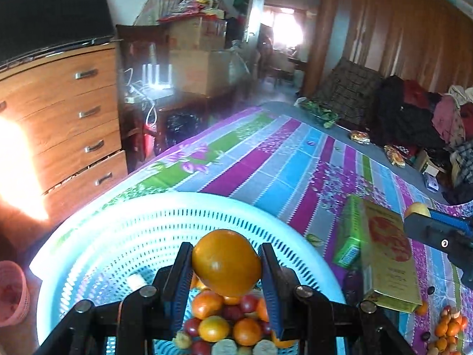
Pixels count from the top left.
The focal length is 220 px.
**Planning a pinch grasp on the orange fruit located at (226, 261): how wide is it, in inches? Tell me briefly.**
Just about 1.4 inches.

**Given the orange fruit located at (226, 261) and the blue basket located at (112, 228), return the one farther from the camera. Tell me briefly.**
The blue basket sits farther back.

